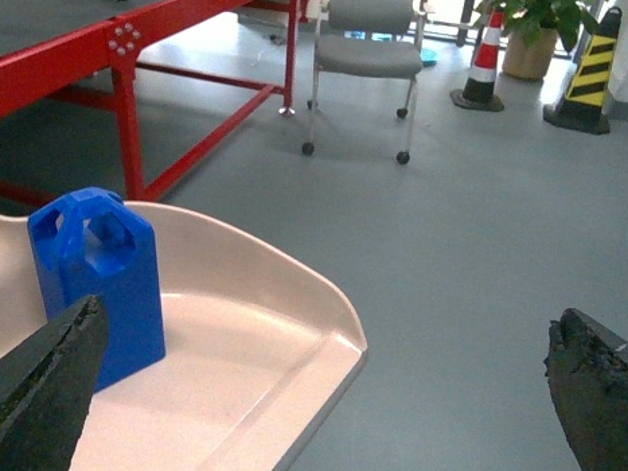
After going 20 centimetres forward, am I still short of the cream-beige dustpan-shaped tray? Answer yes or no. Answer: No.
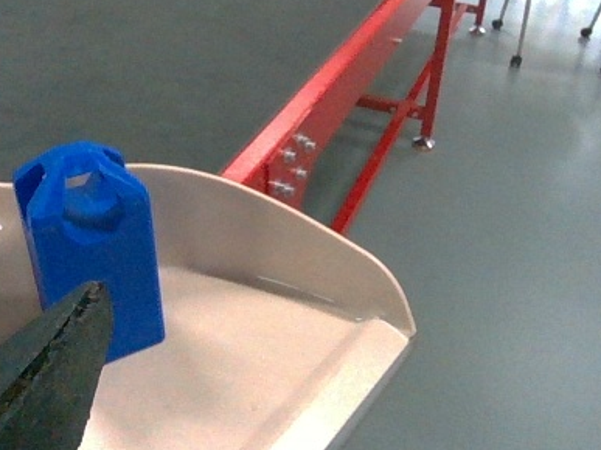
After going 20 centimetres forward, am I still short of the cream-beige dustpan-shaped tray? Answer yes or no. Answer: No.
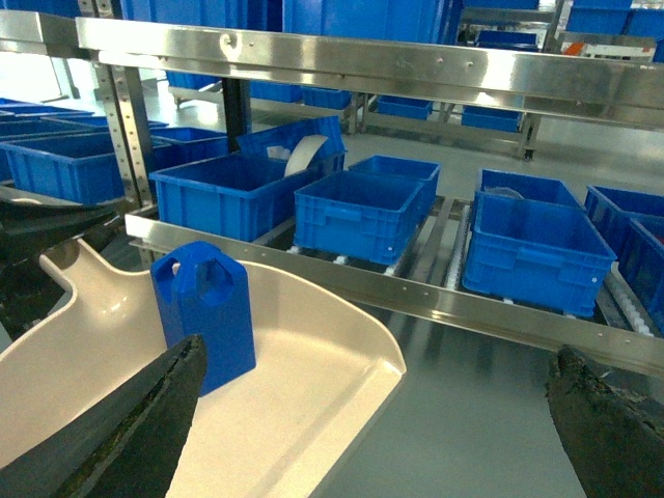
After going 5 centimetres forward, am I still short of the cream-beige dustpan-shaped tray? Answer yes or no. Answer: Yes.
